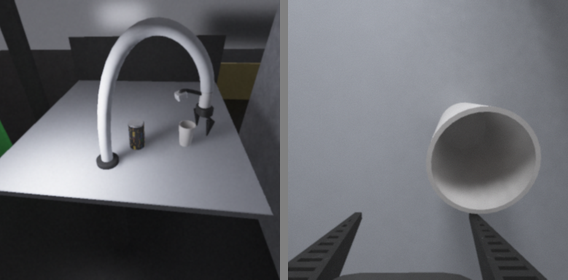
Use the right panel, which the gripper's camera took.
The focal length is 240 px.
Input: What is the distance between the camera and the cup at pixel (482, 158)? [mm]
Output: 212 millimeters.
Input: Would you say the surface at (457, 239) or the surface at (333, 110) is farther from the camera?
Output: The surface at (457, 239).
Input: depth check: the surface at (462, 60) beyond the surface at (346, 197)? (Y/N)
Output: N.
